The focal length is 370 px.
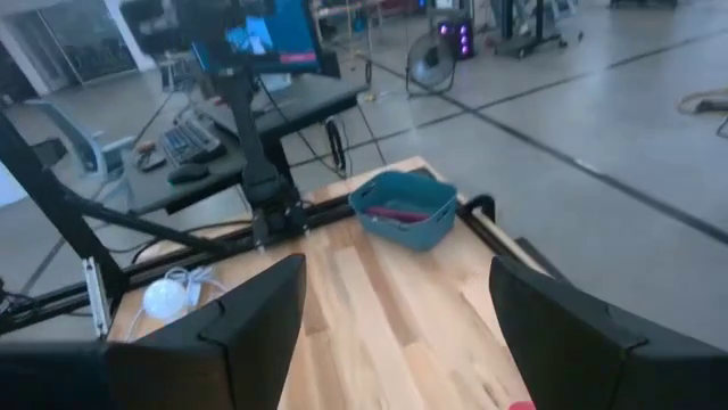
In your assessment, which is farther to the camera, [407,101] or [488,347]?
[407,101]

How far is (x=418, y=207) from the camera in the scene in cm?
81.0

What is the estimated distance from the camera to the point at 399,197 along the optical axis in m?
0.838

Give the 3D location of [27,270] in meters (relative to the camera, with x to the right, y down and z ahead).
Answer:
(-2.190, 0.416, 2.373)

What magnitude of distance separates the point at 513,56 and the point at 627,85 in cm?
170.2

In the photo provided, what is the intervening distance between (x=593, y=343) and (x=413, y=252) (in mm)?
655

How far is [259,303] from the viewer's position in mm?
72

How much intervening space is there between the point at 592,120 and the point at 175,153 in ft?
9.999

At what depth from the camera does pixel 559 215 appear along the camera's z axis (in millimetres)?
2059

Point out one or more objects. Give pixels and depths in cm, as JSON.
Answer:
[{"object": "teal bin", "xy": [405, 210], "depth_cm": 81.6}]

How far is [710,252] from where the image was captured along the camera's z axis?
165.1cm

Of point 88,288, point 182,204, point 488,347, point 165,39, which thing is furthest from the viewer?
point 182,204

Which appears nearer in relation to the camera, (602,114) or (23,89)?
(602,114)

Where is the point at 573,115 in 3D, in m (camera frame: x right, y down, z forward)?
(1.744, -0.757, 3.056)

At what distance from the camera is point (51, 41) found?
4.568 meters

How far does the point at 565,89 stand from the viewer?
3537mm

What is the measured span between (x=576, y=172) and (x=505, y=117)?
1075 mm

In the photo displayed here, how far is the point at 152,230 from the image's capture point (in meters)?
0.734
